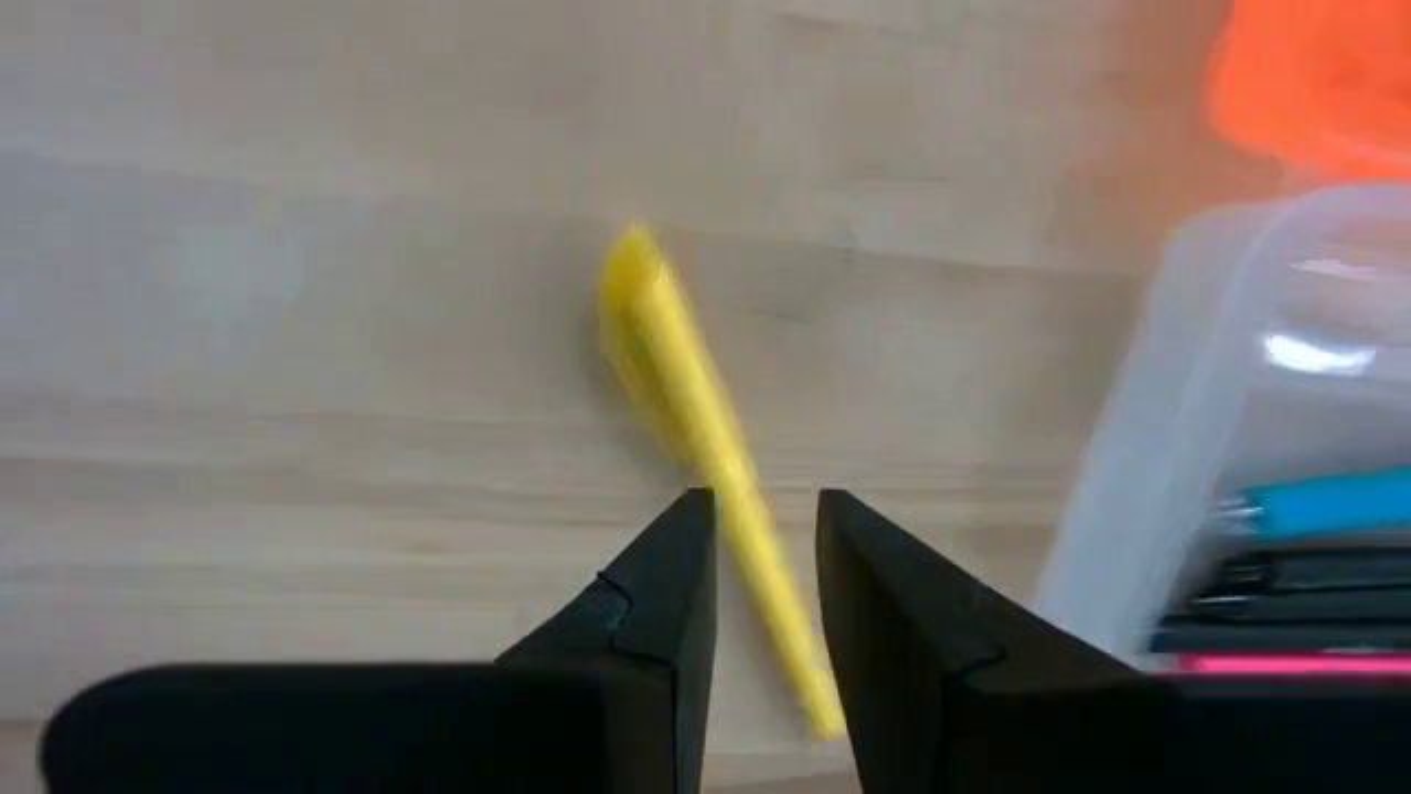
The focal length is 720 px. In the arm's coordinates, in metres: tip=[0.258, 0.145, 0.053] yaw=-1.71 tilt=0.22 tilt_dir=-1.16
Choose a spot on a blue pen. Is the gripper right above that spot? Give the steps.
Blue pen: pixel (1345, 503)
Going straight down, the gripper lands at: (718, 441)
Error right in the picture ≈ 0.152 m
Error up in the picture ≈ -0.020 m
Picture right, in the arm's axes = (cos(yaw), sin(yaw)) = (cos(-1.71), sin(-1.71)) = (-0.139, -0.990)
Picture up, in the arm's axes = (-sin(yaw), cos(yaw)) = (0.990, -0.139)
Move = error right · picture right + error up · picture up = 0.152 · (-0.139, -0.990) + (-0.020) · (0.990, -0.139) = (-0.041, -0.148) m
New position = tip + move = (0.258, 0.145) + (-0.041, -0.148) = (0.217, -0.003) m
Length of the move = √((-0.041)² + (-0.148)²) = 0.154 m
Lined up (within 0.02 m)? 0.154 ≥ 0.02, so no
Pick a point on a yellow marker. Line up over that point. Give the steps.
Yellow marker: pixel (653, 345)
Going straight down, the gripper lands at: (718, 441)
Error right in the picture ≈ -0.013 m
Error up in the picture ≈ 0.021 m
Picture right, in the arm's axes = (cos(yaw), sin(yaw)) = (cos(-1.71), sin(-1.71)) = (-0.139, -0.990)
Picture up, in the arm's axes = (-sin(yaw), cos(yaw)) = (0.990, -0.139)
Move = error right · picture right + error up · picture up = -0.013 · (-0.139, -0.990) + 0.021 · (0.990, -0.139) = (0.023, 0.010) m
New position = tip + move = (0.258, 0.145) + (0.023, 0.010) = (0.281, 0.155) m
Length of the move = √(0.023² + 0.010²) = 0.025 m
Lined up before moving (within 0.02 m)? 0.025 ≥ 0.02, so no
